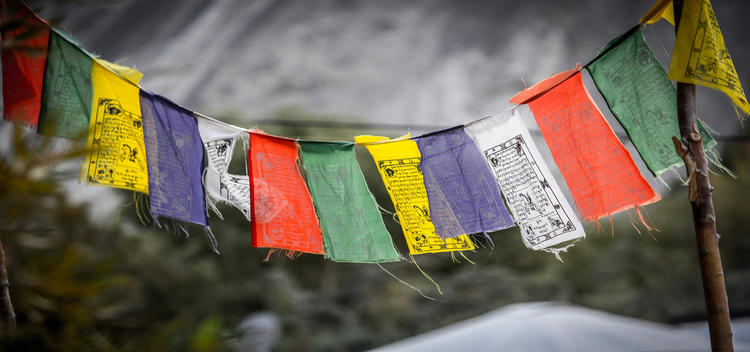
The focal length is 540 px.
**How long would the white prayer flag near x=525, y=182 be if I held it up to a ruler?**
24.5cm

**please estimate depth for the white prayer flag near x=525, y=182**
86.7cm

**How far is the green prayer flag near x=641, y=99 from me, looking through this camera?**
79.6cm

